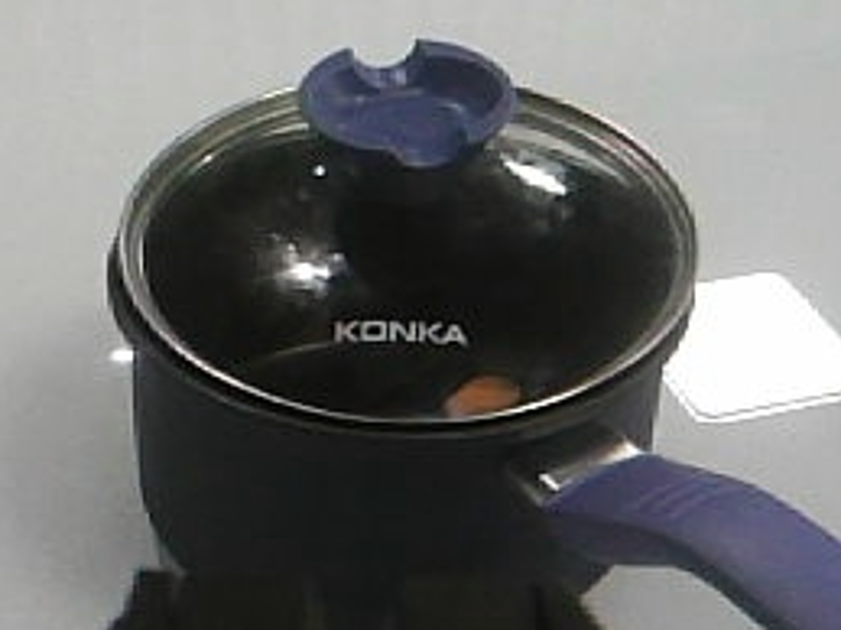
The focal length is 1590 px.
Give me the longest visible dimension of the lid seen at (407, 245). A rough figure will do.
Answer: 17 centimeters
